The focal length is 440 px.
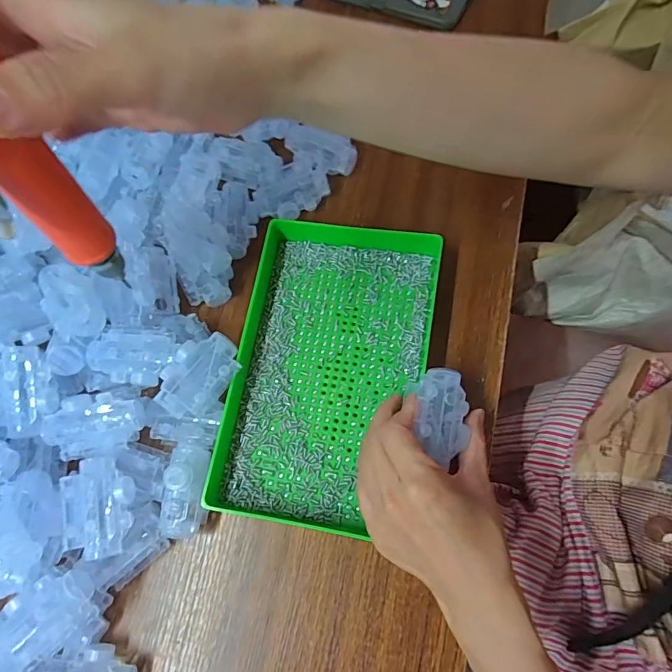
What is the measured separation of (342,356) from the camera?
371 millimetres

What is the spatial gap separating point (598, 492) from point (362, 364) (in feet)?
0.77

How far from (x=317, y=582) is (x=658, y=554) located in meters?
0.27

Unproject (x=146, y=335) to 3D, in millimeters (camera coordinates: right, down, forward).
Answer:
(-150, 1, 349)

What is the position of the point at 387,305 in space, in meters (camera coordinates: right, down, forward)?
(0.044, -0.025, 0.385)

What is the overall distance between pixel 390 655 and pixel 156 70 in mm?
367

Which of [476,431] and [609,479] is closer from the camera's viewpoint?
[476,431]

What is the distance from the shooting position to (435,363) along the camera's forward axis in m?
0.37

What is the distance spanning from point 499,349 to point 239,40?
28.8 centimetres

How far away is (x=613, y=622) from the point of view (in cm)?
35.5

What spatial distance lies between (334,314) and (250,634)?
0.847 ft

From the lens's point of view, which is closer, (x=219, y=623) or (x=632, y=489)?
(x=219, y=623)

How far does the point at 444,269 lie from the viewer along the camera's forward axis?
15.76 inches

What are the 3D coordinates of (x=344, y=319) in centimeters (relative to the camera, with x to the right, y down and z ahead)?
(0.7, -1.3, 38.3)

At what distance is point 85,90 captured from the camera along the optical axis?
16.0 centimetres

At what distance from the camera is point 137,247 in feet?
1.28

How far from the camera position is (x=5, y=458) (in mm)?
304

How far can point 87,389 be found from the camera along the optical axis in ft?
1.19

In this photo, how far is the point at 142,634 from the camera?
0.32 metres

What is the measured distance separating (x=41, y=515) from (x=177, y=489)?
0.10m

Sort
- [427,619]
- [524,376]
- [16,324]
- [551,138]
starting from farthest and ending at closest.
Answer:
[524,376] > [16,324] > [427,619] > [551,138]

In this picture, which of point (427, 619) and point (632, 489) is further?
point (632, 489)

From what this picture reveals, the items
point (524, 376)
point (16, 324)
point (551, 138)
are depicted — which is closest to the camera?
point (551, 138)
